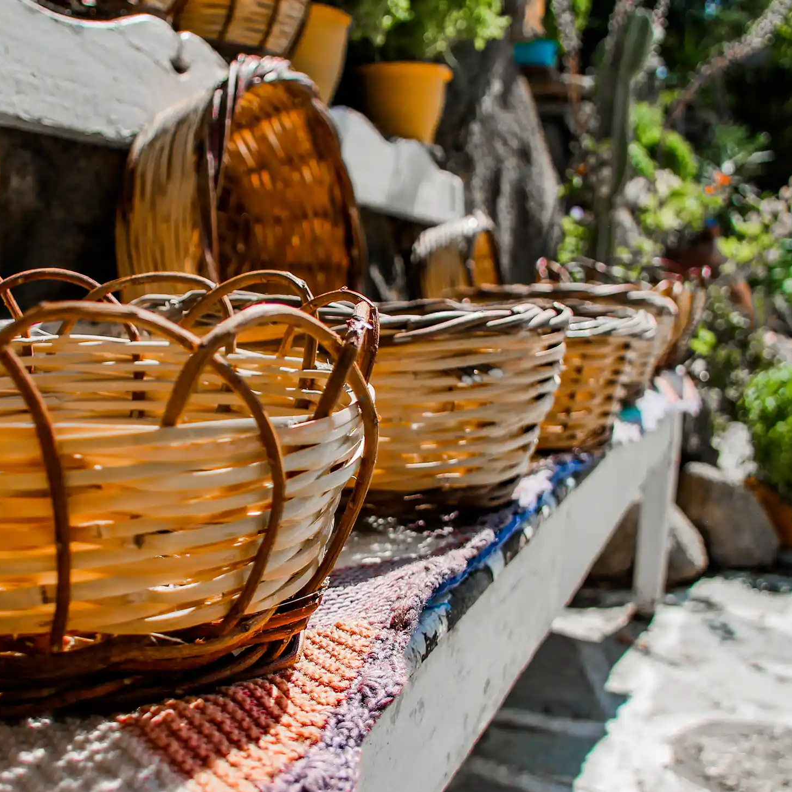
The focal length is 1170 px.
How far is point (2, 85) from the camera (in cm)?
142.7
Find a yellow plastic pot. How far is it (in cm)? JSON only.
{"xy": [406, 98], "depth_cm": 242.0}
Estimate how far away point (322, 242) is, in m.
1.783
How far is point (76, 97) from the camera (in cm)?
151.7
